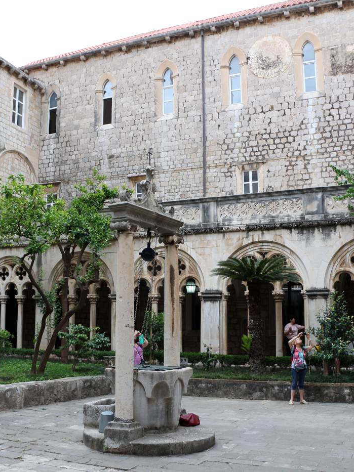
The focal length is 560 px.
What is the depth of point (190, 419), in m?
7.523
